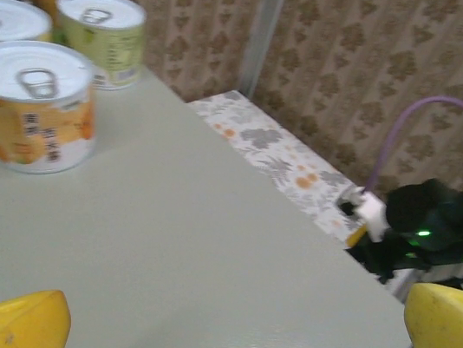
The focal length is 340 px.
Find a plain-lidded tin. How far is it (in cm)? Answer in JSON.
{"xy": [33, 97], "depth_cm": 20.3}
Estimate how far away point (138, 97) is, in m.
0.330
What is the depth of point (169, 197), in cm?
25.2
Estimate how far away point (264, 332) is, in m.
0.196
